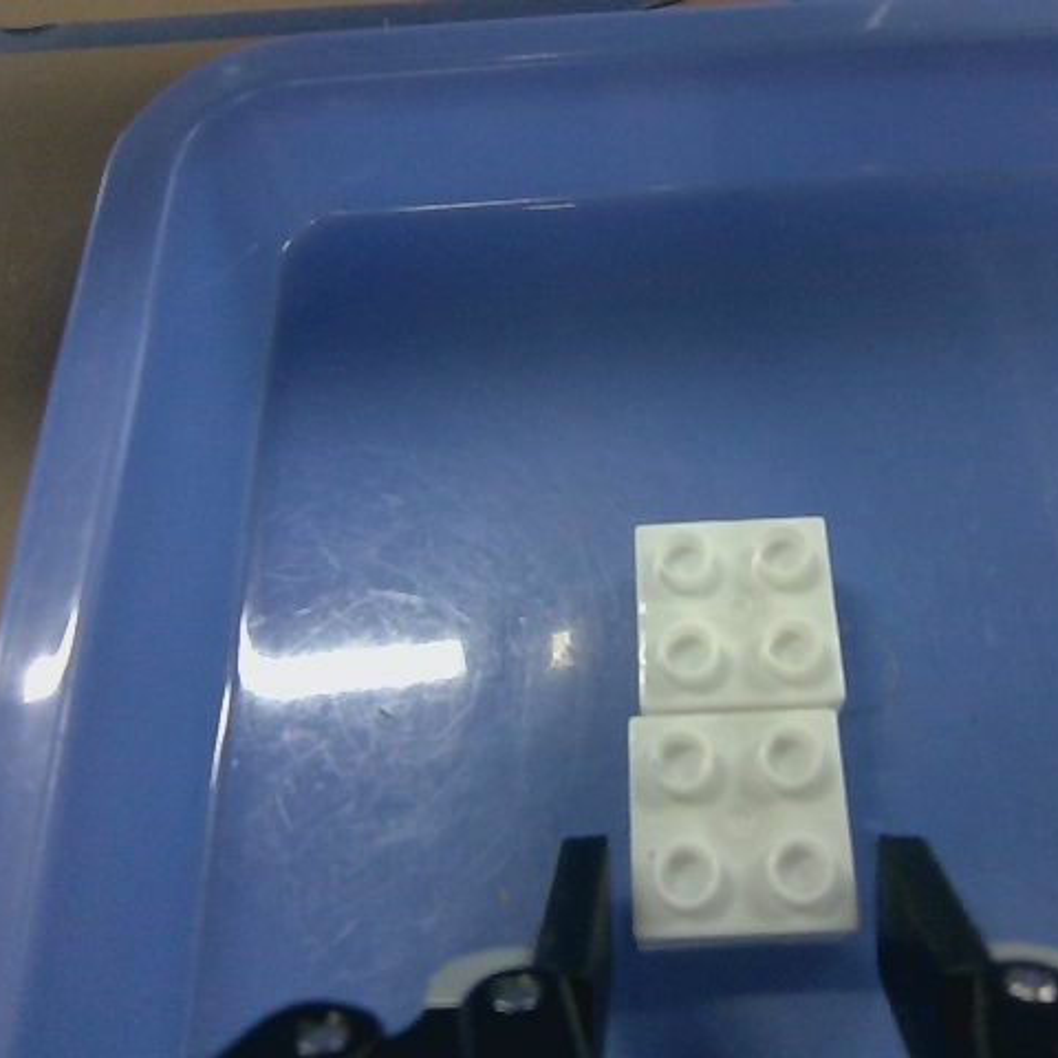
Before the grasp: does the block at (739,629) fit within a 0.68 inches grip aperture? No
